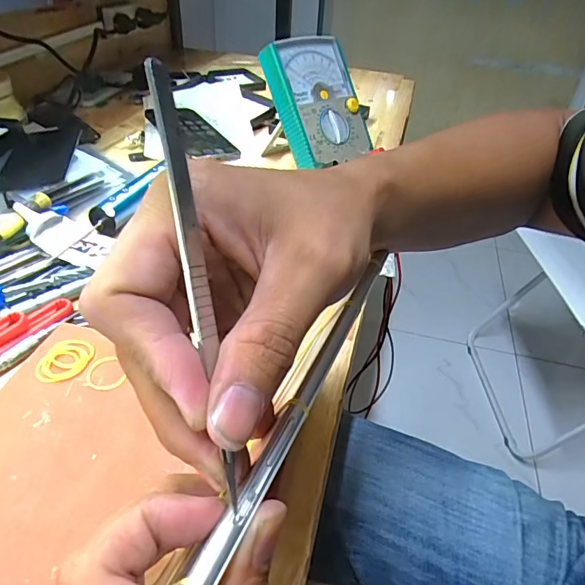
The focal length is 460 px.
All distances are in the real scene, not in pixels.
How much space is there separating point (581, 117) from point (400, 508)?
0.33 meters

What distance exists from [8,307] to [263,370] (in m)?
0.30

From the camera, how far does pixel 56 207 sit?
1.511 ft

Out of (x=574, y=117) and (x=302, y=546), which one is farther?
(x=574, y=117)

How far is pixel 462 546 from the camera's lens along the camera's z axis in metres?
0.38

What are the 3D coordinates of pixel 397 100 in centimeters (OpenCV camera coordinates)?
(20.6, -37.7, 89.7)

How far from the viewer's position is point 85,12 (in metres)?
0.83

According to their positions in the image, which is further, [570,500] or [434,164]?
[570,500]

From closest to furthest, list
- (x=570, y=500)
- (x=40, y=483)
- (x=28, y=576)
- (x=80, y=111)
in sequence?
(x=28, y=576) < (x=40, y=483) < (x=80, y=111) < (x=570, y=500)

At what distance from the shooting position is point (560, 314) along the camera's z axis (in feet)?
4.80

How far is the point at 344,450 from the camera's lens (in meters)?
0.43

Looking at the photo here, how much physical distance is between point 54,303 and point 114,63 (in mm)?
748

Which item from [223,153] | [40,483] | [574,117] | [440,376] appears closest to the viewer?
[40,483]

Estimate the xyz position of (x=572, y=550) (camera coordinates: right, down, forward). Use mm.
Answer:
(231, 213, 379)

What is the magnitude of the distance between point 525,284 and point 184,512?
4.570 ft

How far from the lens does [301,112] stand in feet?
1.72

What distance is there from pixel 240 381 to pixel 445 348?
137.4 centimetres

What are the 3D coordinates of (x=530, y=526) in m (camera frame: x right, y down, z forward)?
(0.198, 0.195, 0.383)

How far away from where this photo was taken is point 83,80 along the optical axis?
0.76 meters

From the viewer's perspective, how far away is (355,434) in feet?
1.46

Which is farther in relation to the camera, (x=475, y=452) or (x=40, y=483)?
(x=475, y=452)

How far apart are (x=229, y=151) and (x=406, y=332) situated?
95.7 cm

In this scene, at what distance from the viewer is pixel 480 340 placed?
1432 millimetres
